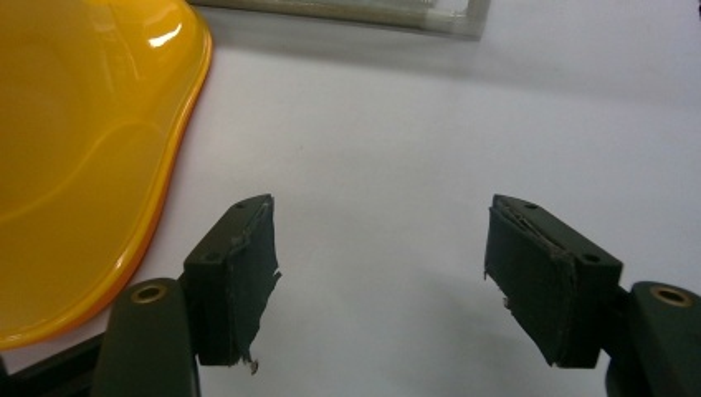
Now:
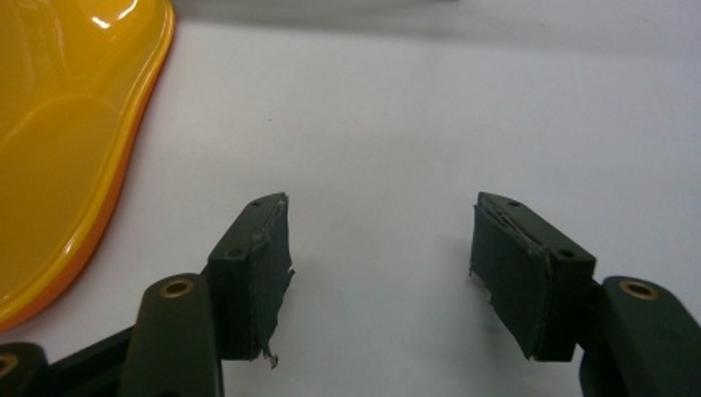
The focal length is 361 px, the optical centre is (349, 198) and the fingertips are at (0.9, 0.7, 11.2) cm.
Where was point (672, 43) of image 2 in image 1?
[678, 93]
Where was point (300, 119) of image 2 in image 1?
[329, 147]
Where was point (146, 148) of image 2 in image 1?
[185, 170]
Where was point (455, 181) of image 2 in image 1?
[472, 201]
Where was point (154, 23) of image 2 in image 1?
[195, 49]
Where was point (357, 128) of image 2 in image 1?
[383, 156]
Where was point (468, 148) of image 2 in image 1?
[485, 175]
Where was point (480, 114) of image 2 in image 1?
[497, 147]
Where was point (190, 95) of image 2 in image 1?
[227, 120]
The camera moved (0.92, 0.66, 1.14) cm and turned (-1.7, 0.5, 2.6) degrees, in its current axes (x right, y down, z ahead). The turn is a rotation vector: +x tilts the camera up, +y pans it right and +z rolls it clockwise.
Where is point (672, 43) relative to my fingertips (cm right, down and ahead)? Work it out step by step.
Same point in image 1: (678, 93)
Lens distortion: small
Corrected for the turn = (678, 93) rotated by (1.7, -0.5, -2.6) degrees = (670, 67)
Shift in y = 67 − 43 = 24 px
Pixels from centre = 67 − 198 = -131 px
Depth = (focal length × move down − pixels from centre × move ahead) ÷ shift = (361 × 0.66 − (-131) × 1.14) ÷ 24 = (238.26 − (-149.34)) ÷ 24 = 387.6 ÷ 24 = 16.2 cm
Right of the camera = (x − centre x) × depth ÷ focal length = (672 − 349) × 16.2 ÷ 361 = 14.5 cm
Down from the camera = (y − centre y) × depth ÷ focal length = (43 − 198) × 16.2 ÷ 361 = -7.0 cm
Offset = (right, down, depth) − fingertips = (14.5, -7.0, 16.2) − (0.9, 0.7, 11.2) = (13.6, -7.7, 5.0) cm
Between the fingers? no
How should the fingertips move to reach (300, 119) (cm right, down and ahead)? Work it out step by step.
Same point in image 1: (329, 147)
Lens distortion: small
Corrected for the turn = (329, 147) rotated by (1.7, -0.5, -2.6) degrees = (323, 137)
Shift in x = 323 − 300 = 23 px
Pixels from centre = 323 − 349 = -26 px
Depth = (focal length × move right − pixels from centre × move ahead) ÷ shift = (361 × 0.92 − (-26) × 1.14) ÷ 23 = (332.12 − (-29.64)) ÷ 23 = 361.76 ÷ 23 = 15.7 cm
Right of the camera = (x − centre x) × depth ÷ focal length = (300 − 349) × 15.7 ÷ 361 = -2.1 cm
Down from the camera = (y − centre y) × depth ÷ focal length = (119 − 198) × 15.7 ÷ 361 = -3.4 cm
Offset = (right, down, depth) − fingertips = (-2.1, -3.4, 15.7) − (0.9, 0.7, 11.2) = (-3.0, -4.1, 4.5) cm
Between the fingers? no
